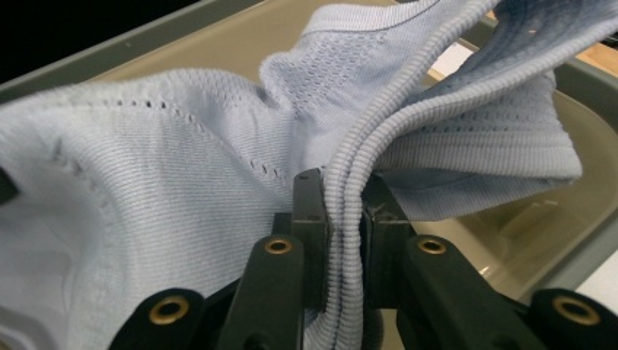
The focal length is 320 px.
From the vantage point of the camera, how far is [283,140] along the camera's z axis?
11.2cm

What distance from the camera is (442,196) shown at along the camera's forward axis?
0.113 meters

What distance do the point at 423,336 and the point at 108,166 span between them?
9.0 centimetres

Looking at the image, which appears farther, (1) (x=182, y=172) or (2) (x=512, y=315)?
(1) (x=182, y=172)

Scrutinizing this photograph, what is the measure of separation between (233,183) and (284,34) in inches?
5.42

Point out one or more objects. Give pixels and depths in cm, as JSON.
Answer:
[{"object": "cloth", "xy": [146, 168], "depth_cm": 9.0}]

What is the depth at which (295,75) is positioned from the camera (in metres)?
0.108

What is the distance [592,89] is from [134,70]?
0.203 metres

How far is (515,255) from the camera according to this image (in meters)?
0.155

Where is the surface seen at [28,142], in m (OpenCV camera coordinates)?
(-0.081, -0.009, 0.091)

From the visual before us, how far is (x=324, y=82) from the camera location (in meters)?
0.105

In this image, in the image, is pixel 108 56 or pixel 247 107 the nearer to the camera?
pixel 247 107

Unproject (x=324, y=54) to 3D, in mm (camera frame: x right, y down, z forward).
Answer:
(5, -39, 103)

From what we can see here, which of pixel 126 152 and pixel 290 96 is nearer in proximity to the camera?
pixel 126 152

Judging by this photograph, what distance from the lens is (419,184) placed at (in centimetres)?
11.6

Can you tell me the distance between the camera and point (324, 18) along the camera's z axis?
4.30 inches

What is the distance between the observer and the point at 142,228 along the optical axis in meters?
0.088

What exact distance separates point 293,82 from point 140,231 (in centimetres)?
6.7
